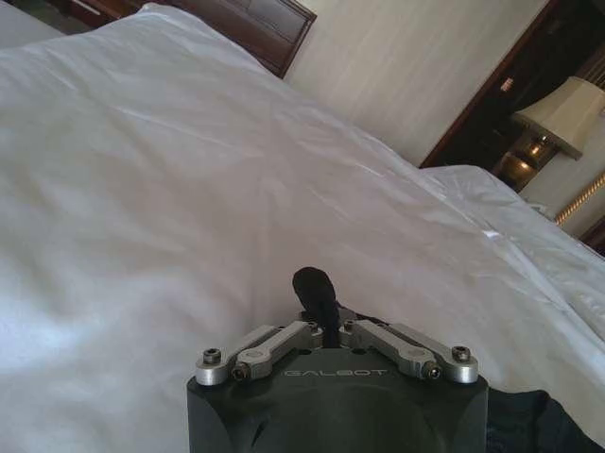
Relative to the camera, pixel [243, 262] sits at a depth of 27.4 cm.
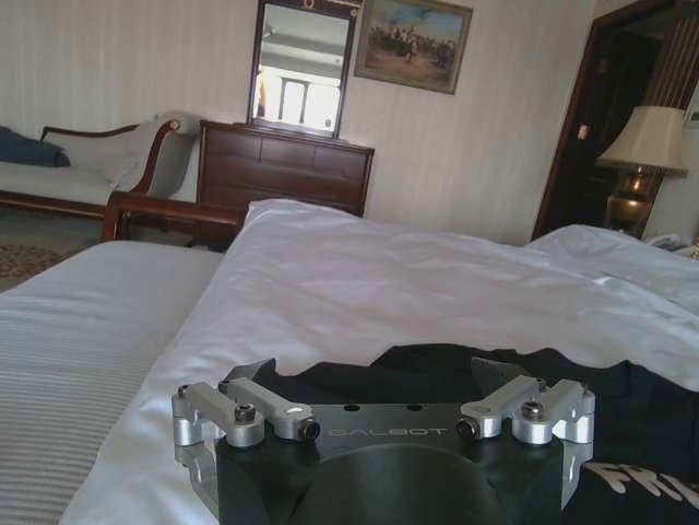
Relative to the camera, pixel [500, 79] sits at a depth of 335.5 cm.
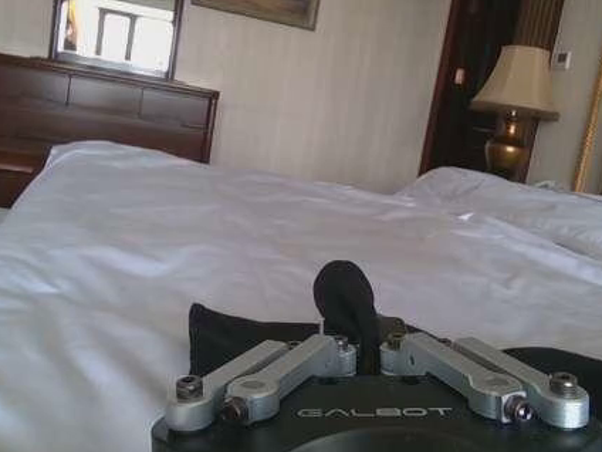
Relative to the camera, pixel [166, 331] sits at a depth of 42.9 cm.
